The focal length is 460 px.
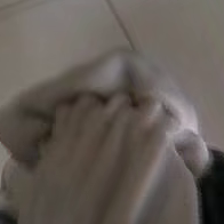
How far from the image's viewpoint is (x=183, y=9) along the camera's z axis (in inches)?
35.16

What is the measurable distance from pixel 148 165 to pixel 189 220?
1.0 centimetres

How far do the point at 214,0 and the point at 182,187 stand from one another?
2.923 ft

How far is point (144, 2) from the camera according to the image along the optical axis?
890 millimetres

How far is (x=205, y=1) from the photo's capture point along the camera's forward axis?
2.959 ft

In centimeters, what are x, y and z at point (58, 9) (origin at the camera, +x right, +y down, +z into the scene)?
(-9.9, -19.1, 87.2)

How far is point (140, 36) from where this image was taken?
2.858ft

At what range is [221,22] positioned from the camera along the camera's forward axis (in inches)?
35.19

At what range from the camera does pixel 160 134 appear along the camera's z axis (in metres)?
0.067

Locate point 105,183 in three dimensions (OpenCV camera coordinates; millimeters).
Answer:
(-1, 11, 68)

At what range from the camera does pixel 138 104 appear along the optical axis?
72 mm

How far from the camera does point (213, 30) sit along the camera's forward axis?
34.95 inches

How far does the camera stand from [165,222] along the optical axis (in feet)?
0.220

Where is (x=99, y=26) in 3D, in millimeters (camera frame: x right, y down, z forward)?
(-22, -160, 872)
